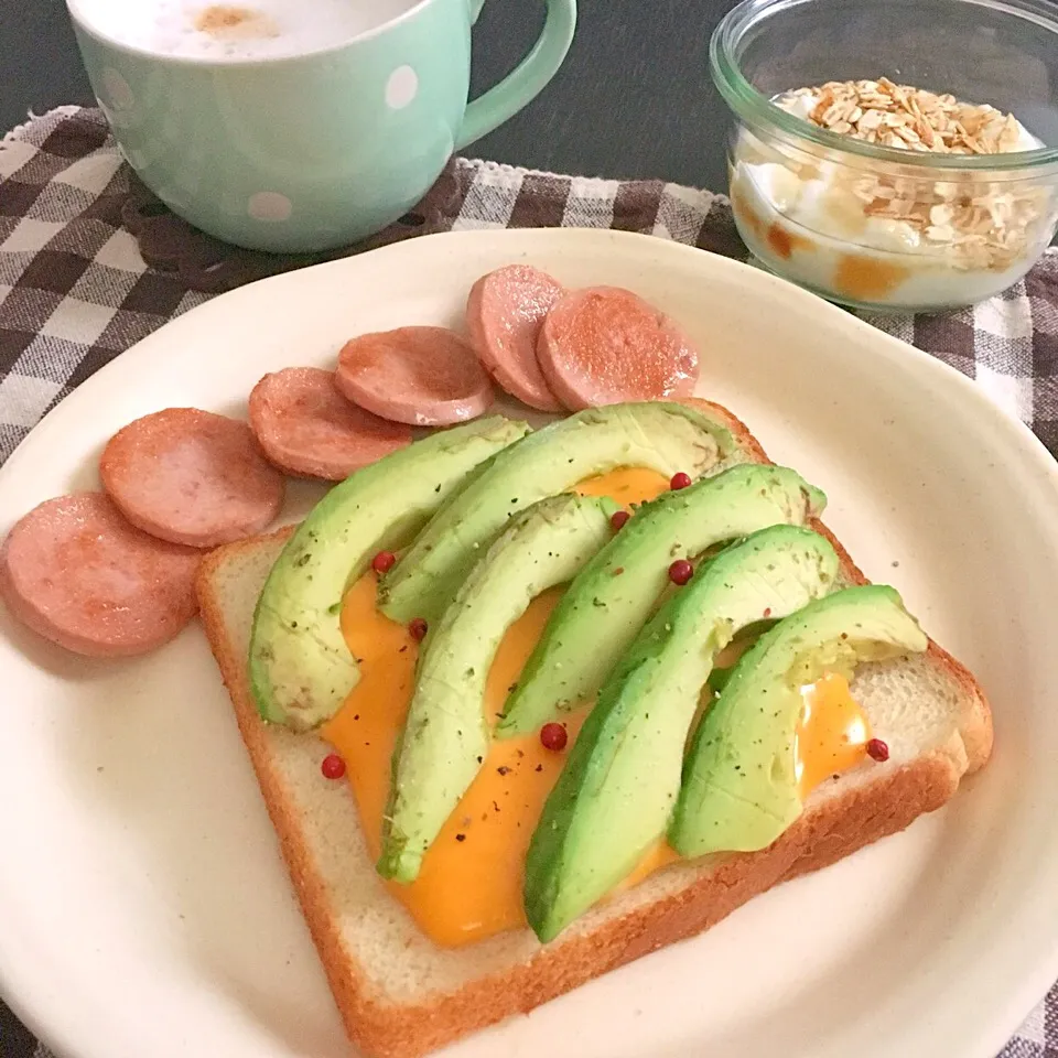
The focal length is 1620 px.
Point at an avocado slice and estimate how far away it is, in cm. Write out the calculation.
Position in the image: (657, 721)
Edge pixels: (531, 922), (786, 526)
Apparent size = √((786 − 531)² + (922 − 526)²) = 471 px
Physical size ≈ 7.7 cm
Distance = focal length × physical size / apparent size = 1620 × 7.7 / 471 = 26.5 cm
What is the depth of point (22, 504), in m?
0.32
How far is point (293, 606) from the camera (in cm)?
28.7
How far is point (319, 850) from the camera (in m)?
0.28
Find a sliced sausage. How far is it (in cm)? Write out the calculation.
Position in the image: (192, 478)
Edge pixels: (101, 456), (282, 500)
Apparent size = √((282 − 101)² + (500 − 456)²) = 186 px
Physical size ≈ 3.8 cm
Distance = focal length × physical size / apparent size = 1620 × 3.8 / 186 = 33.1 cm
